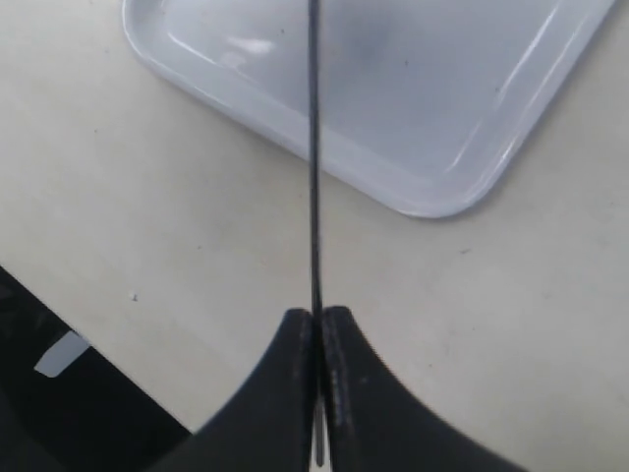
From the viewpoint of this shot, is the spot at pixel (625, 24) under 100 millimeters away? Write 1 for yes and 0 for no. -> 0
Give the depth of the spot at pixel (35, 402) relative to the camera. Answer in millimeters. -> approx. 381 millimeters
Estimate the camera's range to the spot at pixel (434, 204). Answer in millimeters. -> approx. 211 millimeters
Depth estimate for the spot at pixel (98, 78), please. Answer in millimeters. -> approx. 248 millimeters
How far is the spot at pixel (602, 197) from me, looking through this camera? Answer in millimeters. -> approx. 204 millimeters
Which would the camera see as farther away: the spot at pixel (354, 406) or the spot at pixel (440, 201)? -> the spot at pixel (440, 201)
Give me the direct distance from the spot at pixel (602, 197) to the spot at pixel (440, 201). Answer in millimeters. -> approx. 66 millimeters
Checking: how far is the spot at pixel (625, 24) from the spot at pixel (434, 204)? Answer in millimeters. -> approx. 104 millimeters
